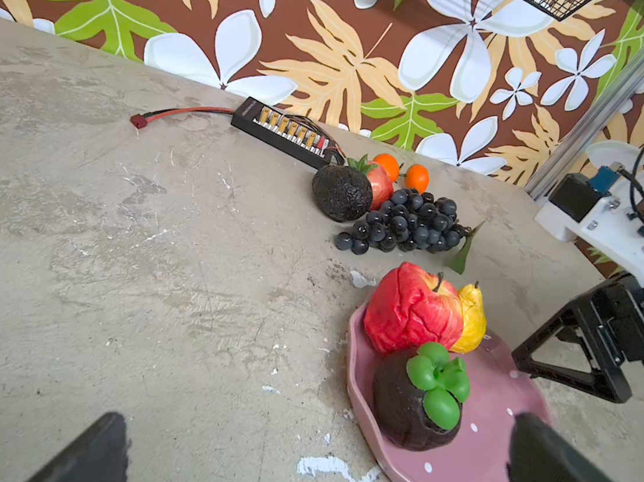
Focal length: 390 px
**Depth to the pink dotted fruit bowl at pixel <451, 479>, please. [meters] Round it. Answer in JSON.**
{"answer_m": 0.27}

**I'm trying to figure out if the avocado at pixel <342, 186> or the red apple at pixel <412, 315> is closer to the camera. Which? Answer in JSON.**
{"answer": "red apple"}

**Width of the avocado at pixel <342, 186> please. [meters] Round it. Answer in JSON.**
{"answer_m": 0.07}

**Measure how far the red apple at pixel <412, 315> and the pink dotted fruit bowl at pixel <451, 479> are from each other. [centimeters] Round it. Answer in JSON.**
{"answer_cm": 11}

